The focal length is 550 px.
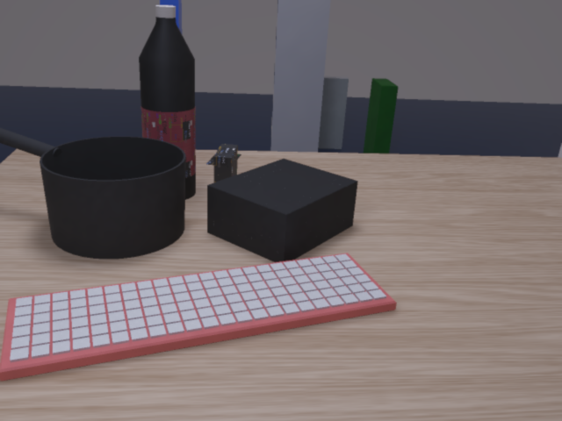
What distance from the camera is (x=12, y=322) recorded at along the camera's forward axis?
588 mm

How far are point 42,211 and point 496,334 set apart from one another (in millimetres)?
686

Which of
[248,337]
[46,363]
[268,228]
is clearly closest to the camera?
[46,363]

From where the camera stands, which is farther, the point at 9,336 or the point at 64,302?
the point at 64,302

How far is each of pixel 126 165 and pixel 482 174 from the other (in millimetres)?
727

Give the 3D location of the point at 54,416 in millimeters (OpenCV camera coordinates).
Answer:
(-202, 183, 491)

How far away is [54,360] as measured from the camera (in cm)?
53.7

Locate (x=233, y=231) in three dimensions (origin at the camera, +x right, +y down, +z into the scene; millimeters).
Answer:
(-69, 30, 801)

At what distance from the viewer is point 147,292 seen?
25.59 inches

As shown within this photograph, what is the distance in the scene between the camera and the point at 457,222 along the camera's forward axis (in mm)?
927

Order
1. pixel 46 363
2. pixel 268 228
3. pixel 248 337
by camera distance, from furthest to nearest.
1. pixel 268 228
2. pixel 248 337
3. pixel 46 363

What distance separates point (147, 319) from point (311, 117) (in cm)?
236.3

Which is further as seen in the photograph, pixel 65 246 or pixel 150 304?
pixel 65 246

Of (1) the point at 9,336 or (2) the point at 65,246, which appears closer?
(1) the point at 9,336

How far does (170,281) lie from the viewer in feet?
2.217

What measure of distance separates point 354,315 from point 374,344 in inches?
1.99

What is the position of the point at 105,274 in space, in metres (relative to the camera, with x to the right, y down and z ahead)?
(-0.227, 0.082, 0.715)

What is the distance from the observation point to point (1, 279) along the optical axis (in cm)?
69.0

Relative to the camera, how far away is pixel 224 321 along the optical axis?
0.606 meters

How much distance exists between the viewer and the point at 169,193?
2.503 ft

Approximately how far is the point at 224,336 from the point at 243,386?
0.073 metres

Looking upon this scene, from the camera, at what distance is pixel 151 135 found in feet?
2.943

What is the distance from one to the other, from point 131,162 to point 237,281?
13.00 inches
